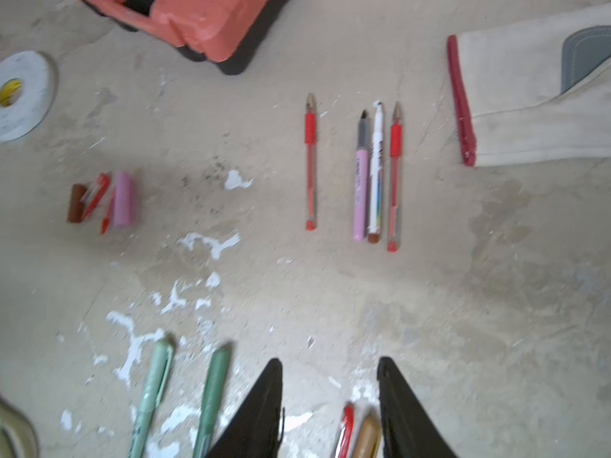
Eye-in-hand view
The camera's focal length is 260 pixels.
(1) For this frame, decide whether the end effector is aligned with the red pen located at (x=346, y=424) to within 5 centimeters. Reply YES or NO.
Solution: NO.
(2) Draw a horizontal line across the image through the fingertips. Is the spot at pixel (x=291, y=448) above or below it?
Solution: Below.
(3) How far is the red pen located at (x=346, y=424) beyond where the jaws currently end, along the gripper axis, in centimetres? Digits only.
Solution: 5.4
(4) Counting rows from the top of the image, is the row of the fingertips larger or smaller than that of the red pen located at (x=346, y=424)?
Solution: Smaller.
